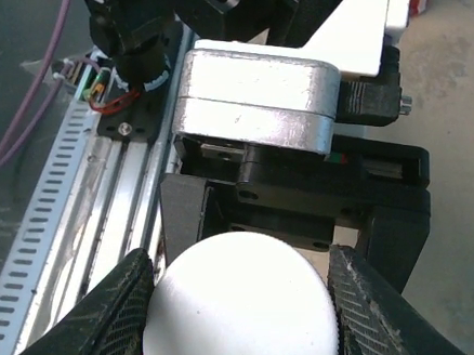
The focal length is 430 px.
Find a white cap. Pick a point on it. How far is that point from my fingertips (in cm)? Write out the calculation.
Where the fingertips would meet: pixel (242, 269), depth ≈ 9.6 cm
White cap: pixel (241, 312), depth ≈ 8.2 cm
Ahead = object depth - fingertip depth = 8.2 - 9.6 = -1.4 cm
Right of the fingertips ≈ 0.0 cm
Down from the fingertips ≈ 0.3 cm
Straight-line distance = sqrt(ahead^2 + right^2 + down^2) = sqrt((-1.4)^2 + 0.0^2 + 0.3^2) = 1.4 cm
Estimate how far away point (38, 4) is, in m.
0.639
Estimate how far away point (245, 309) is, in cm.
8.2
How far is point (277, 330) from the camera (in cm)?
8.0
